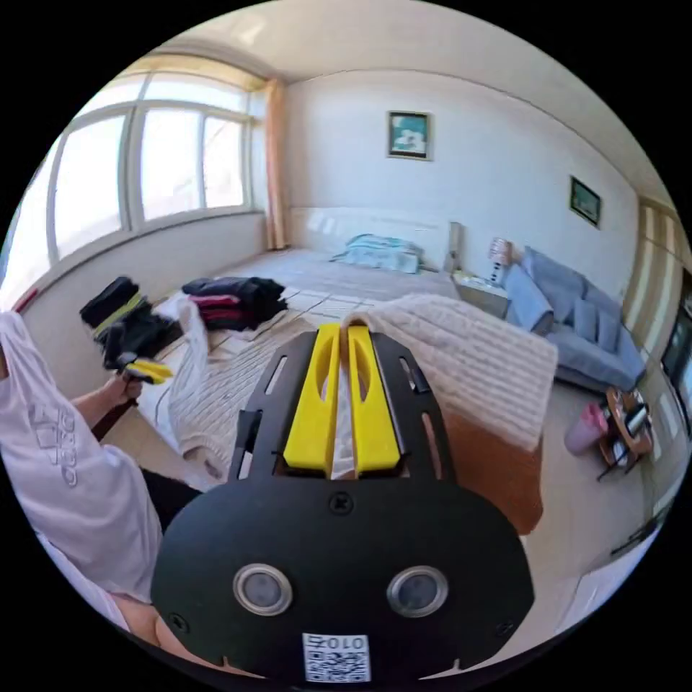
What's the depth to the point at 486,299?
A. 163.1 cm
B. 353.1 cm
A
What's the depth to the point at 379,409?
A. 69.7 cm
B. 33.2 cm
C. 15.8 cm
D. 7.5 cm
D
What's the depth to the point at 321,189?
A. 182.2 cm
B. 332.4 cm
A
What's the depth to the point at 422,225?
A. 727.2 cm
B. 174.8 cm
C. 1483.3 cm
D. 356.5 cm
B
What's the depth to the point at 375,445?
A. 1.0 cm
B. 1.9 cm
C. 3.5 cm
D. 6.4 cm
D
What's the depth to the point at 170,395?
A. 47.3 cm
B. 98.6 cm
A
